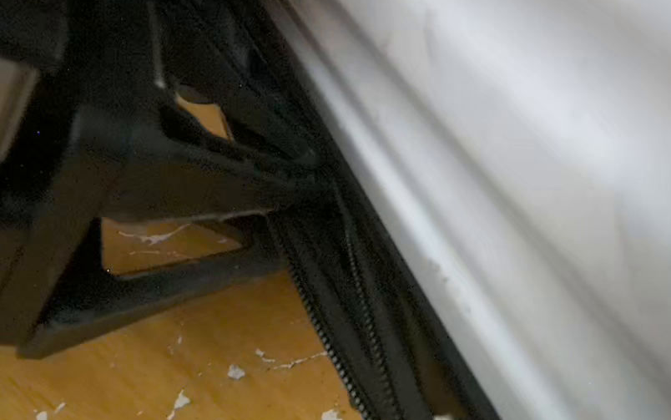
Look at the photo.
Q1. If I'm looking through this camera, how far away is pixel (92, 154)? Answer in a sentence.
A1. The camera is separated from pixel (92, 154) by 10.6cm.

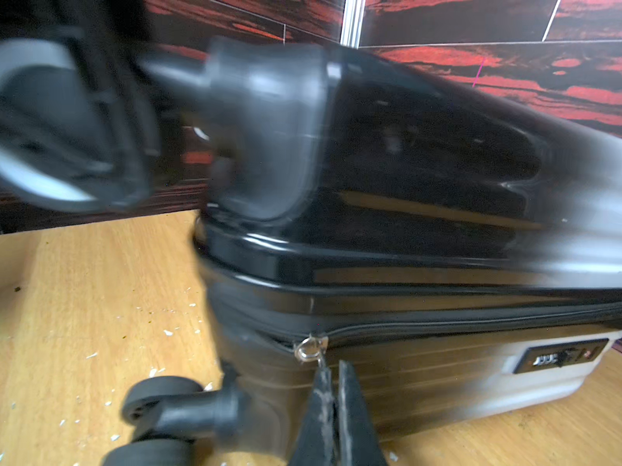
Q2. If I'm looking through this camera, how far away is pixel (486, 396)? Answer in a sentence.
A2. The camera is separated from pixel (486, 396) by 19.4cm.

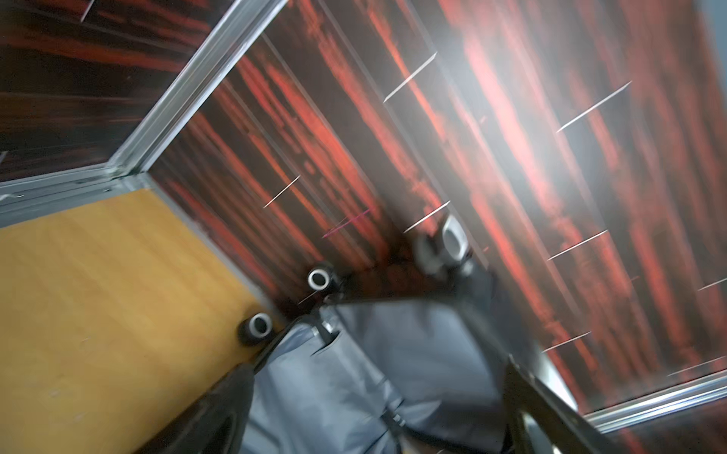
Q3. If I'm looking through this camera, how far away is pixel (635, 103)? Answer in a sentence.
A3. The camera is separated from pixel (635, 103) by 41.4cm.

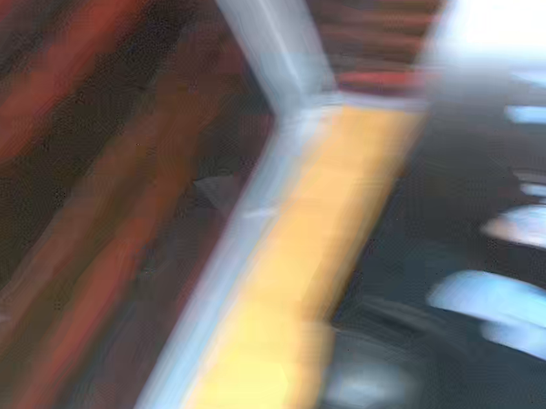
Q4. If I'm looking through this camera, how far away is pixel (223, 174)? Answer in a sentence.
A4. The camera is separated from pixel (223, 174) by 61.4cm.

